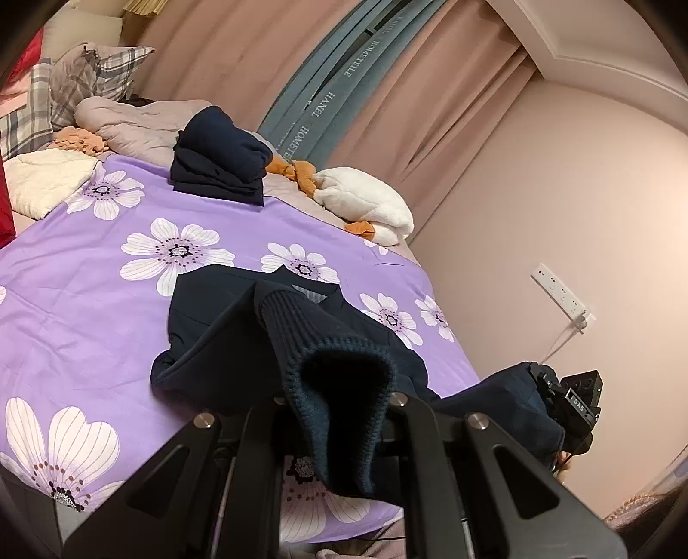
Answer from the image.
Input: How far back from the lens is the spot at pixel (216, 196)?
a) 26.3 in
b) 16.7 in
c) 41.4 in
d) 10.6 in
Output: a) 26.3 in
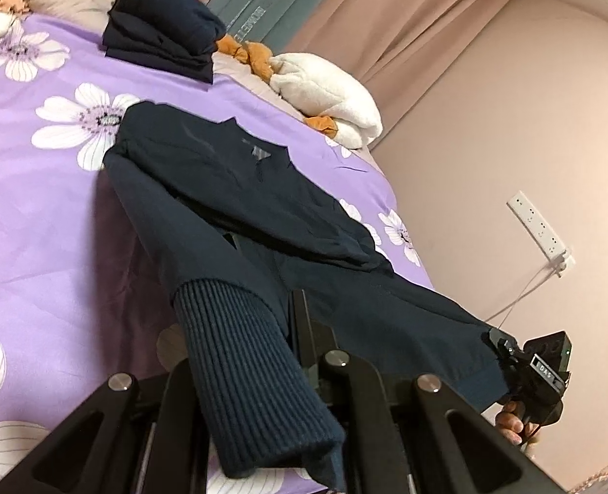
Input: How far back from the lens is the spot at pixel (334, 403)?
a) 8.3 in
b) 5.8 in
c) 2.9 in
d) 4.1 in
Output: c) 2.9 in
